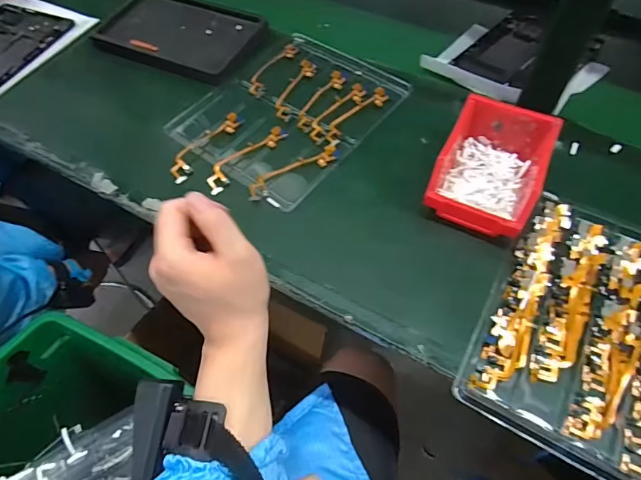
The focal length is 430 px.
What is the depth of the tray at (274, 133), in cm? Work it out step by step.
Edges: (172, 175), (410, 87)
Physical span ≈ 35.2 cm
Apparent span = √((410 − 172)² + (175 − 87)²) = 254 px
Depth = focal length × physical span / apparent span = 430 × 35.2 / 254 = 59.6 cm
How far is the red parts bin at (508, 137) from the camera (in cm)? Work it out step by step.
Edges: (512, 105), (470, 230)
Physical span ≈ 15.1 cm
Apparent span = √((512 − 470)² + (230 − 105)²) = 132 px
Depth = focal length × physical span / apparent span = 430 × 15.1 / 132 = 49.2 cm
